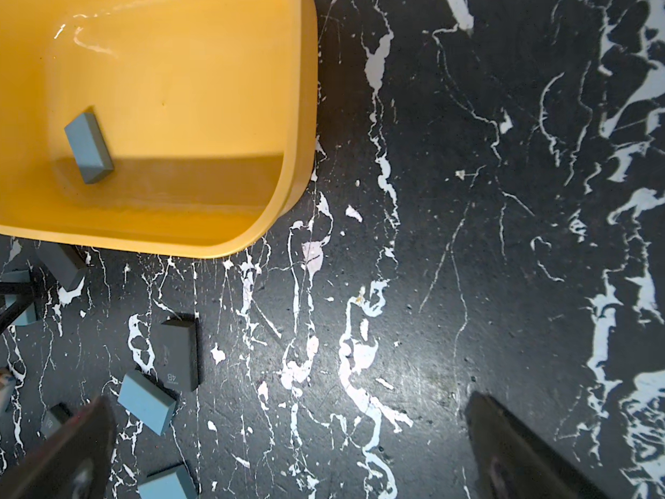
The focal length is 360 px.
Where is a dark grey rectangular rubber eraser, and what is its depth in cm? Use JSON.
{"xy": [176, 333], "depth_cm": 25.1}
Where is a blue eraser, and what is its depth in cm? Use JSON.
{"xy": [147, 402], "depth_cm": 26.6}
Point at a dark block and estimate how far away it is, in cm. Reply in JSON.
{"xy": [61, 257], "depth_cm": 28.9}
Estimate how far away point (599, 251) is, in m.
0.167
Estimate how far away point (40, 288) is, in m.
0.316
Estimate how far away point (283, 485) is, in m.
0.240
